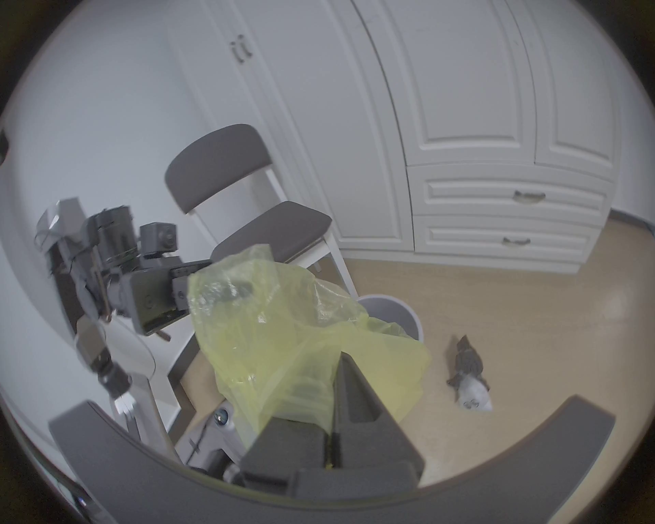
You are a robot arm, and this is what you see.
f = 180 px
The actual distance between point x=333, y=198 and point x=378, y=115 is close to 0.36 m.
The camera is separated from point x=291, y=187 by 0.75 m.
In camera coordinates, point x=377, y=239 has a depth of 0.76 m.
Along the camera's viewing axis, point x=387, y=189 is 0.57 m out.
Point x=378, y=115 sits 0.41 m from the camera.
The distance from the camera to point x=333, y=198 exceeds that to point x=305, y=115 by 0.22 m.
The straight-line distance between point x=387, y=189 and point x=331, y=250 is 0.31 m.
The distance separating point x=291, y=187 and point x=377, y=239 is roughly 0.45 m.
